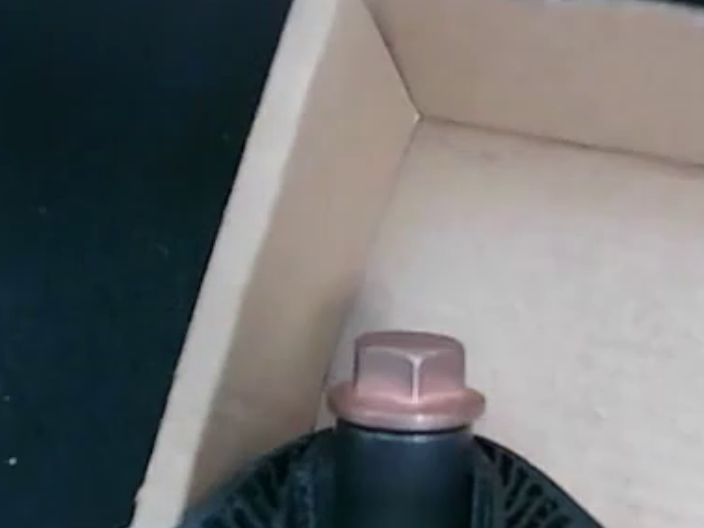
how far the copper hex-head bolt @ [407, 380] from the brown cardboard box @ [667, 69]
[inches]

2.3 inches

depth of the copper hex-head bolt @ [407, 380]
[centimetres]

11.3 centimetres

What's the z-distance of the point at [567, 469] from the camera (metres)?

0.132 metres

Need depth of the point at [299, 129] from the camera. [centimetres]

11.8 centimetres

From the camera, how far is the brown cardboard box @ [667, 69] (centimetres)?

12.0 centimetres

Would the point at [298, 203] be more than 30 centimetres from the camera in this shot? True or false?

false

